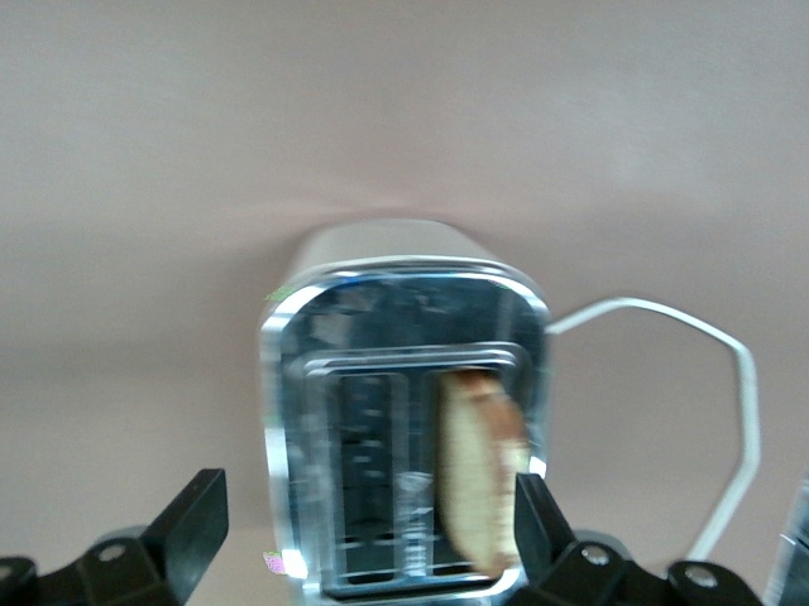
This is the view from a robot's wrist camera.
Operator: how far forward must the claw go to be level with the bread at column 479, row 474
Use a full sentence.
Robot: The remaining forward travel before the fingers are even with the bread at column 479, row 474 is 83 mm.
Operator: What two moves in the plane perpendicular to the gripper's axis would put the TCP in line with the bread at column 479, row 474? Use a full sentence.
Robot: The sideways and vertical offset from the gripper's axis to the bread at column 479, row 474 is 49 mm to the right and 37 mm down.
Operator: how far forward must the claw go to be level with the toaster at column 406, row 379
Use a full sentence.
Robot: The remaining forward travel before the fingers are even with the toaster at column 406, row 379 is 94 mm.
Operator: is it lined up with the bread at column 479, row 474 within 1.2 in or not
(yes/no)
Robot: no
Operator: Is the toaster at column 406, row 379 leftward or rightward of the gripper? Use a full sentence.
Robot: Measured against the claw, the toaster at column 406, row 379 lies right.
